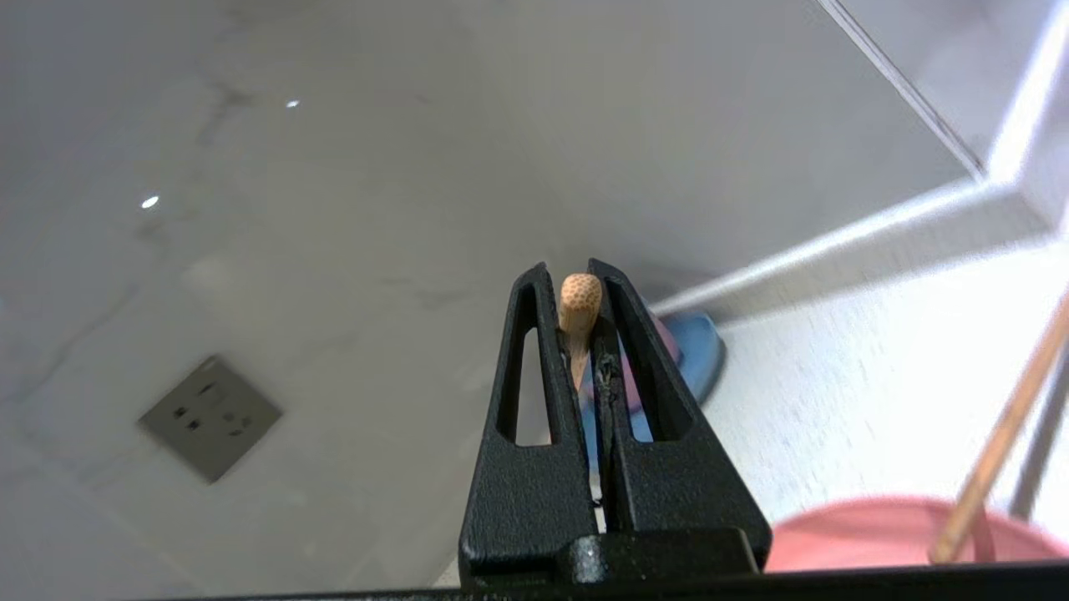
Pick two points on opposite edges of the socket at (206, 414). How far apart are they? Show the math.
Physical size ≈ 8.9 cm
Edge pixels: (174, 386), (248, 450)
Size in the image = sqrt((248 - 174)^2 + (450 - 386)^2) = 98 px
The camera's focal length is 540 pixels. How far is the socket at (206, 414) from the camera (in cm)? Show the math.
Depth = focal length * physical size / size in the image = 540 * 8.9 / 98 = 49.0 cm
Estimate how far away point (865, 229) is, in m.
0.38
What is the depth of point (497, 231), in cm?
65.0
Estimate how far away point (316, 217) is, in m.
0.57
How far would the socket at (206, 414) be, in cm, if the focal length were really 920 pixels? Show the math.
Depth = focal length * physical size / size in the image = 920 * 8.9 / 98 = 83.6 cm
